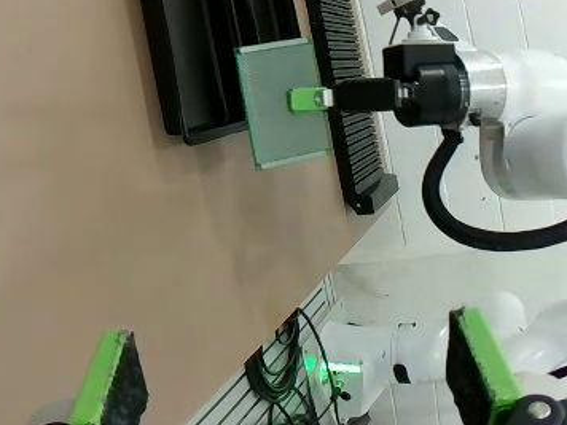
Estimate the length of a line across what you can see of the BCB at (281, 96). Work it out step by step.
Real size ≈ 12.0 cm
Endpoints: (272, 41), (294, 163)
Size in the image = √((294 − 272)² + (163 − 41)²) = 124 px
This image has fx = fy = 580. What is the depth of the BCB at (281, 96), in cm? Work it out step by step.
Distance from the camera = focal length × real size ÷ size in the image = 580 × 12.0 ÷ 124 = 56.1 cm
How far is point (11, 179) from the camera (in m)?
0.347
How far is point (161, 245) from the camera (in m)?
0.486
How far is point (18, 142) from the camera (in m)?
0.355
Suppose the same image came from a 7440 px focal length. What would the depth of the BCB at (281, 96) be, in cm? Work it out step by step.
Distance from the camera = focal length × real size ÷ size in the image = 7440 × 12.0 ÷ 124 = 720.0 cm
